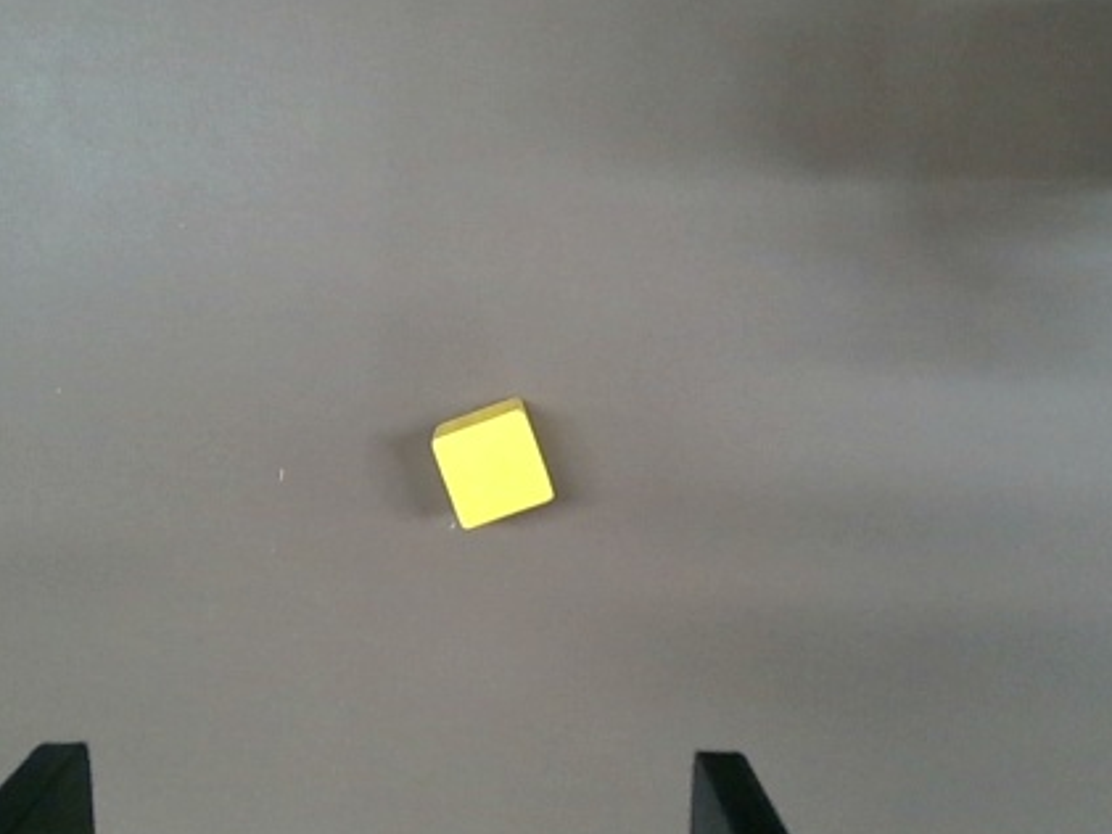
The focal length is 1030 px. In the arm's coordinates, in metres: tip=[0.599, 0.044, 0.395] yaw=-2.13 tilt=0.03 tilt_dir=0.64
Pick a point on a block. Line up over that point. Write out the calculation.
Block: at (489, 465)
Going straight down, the gripper lands at: (461, 452)
Gap right in the image ≈ 0.015 m
Gap up in the image ≈ -0.007 m
Image right, in the arm's axes = (cos(yaw), sin(yaw)) = (cos(-2.13), sin(-2.13)) = (-0.531, -0.848)
Image up, in the arm's axes = (-sin(yaw), cos(yaw)) = (0.848, -0.531)
Move = gap right × image right + gap up × image up = 0.015 × (-0.531, -0.848) + (-0.007) × (0.848, -0.531) = (-0.014, -0.009) m
Goal = tip + move = (0.599, 0.044) + (-0.014, -0.009) = (0.585, 0.035) m
Distance to move = √((-0.014)² + (-0.009)²) = 0.017 m
Lined up to begin with (within 0.02 m)? 0.017 < 0.02, so yes
